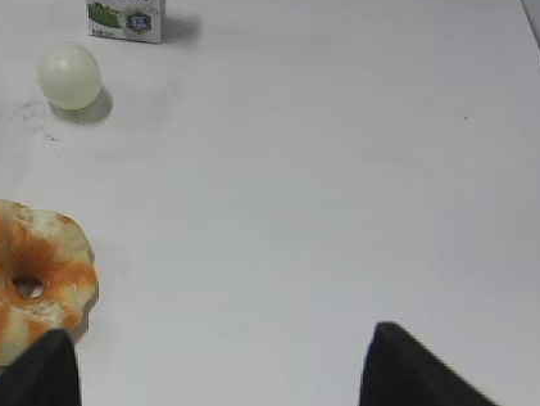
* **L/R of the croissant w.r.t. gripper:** left
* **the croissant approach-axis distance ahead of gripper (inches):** 8
